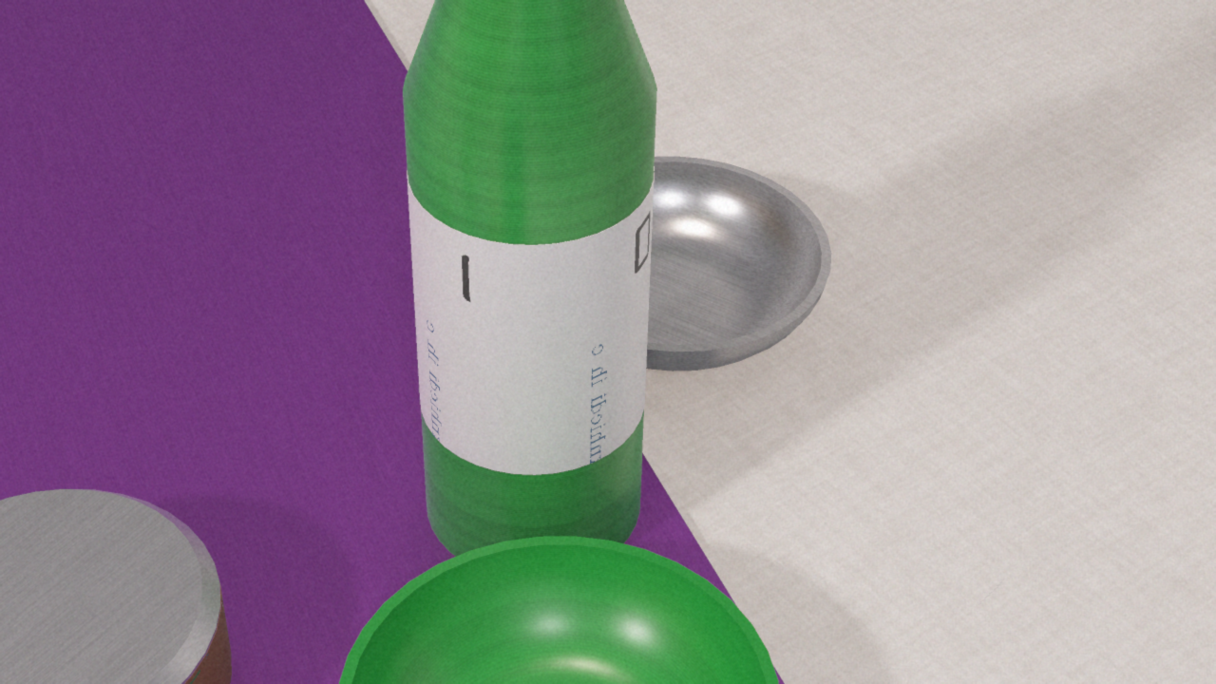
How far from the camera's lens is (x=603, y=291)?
49.1cm

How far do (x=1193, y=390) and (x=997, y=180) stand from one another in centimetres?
11.4

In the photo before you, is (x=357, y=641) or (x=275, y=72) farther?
(x=275, y=72)

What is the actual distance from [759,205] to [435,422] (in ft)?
0.538

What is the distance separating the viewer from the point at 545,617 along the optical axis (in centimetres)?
52.5

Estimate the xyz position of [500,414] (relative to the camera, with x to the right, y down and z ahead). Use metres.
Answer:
(-0.027, 0.018, 0.511)

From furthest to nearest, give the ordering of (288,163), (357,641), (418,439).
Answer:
(288,163) → (418,439) → (357,641)

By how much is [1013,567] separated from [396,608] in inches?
6.80

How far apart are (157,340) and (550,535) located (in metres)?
0.155

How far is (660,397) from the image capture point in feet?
2.000

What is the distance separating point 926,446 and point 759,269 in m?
0.084

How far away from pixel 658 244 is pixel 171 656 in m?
0.233

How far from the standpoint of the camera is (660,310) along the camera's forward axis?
24.78 inches

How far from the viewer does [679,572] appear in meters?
0.515

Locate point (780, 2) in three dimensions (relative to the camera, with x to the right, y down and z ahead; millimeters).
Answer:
(66, -129, 778)

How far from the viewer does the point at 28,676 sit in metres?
0.477

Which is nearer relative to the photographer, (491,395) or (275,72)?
(491,395)

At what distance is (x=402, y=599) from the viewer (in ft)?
1.660

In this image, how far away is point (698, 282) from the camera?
25.19 inches

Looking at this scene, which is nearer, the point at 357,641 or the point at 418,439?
the point at 357,641

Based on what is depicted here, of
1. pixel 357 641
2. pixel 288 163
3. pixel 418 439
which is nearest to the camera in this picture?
pixel 357 641

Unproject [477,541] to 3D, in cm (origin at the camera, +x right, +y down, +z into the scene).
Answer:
(-3.5, 5.3, 54.5)

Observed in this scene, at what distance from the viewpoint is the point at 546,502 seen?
0.531m
